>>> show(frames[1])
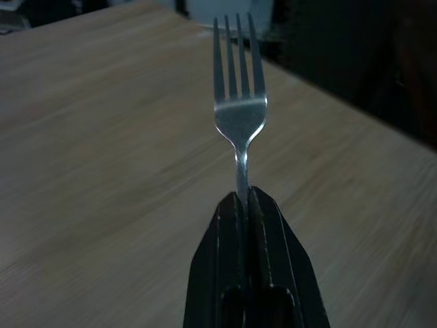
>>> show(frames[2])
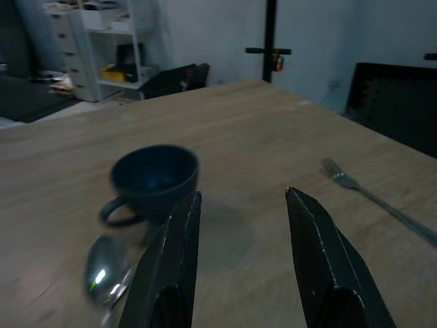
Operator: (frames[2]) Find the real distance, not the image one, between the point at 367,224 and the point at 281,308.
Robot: approximately 0.144 metres
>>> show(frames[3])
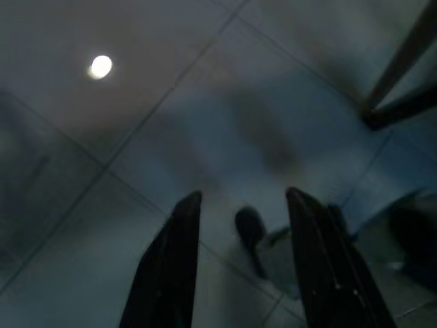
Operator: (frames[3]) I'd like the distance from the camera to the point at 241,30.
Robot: approximately 0.773 metres
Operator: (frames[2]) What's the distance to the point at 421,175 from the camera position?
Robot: approximately 0.383 metres
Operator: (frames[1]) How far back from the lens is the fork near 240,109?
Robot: approximately 0.129 metres
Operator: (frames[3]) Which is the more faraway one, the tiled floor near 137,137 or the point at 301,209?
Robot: the tiled floor near 137,137
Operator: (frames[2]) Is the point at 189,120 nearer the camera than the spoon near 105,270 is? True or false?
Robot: false
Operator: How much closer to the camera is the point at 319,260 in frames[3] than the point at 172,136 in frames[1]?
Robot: 0.248 metres
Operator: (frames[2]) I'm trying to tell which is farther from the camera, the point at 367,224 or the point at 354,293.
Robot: the point at 367,224
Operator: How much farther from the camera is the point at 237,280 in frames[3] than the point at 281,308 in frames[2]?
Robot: 0.450 metres
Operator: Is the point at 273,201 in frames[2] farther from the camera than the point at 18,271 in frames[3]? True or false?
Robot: false
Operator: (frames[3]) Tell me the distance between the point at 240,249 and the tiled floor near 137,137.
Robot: approximately 0.389 metres
